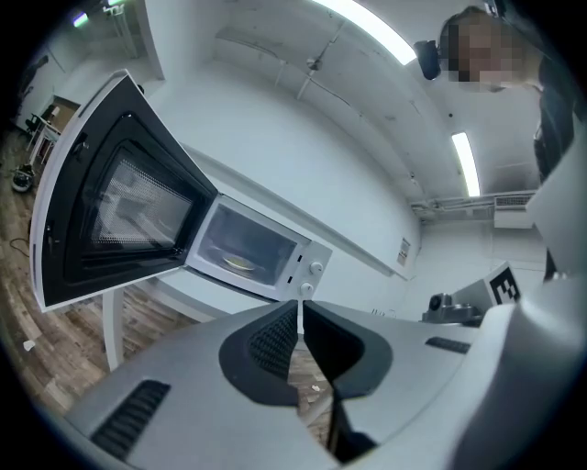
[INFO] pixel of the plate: (240, 263)
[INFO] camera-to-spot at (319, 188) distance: 1.76 metres
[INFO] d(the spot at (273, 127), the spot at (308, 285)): 1.93 metres
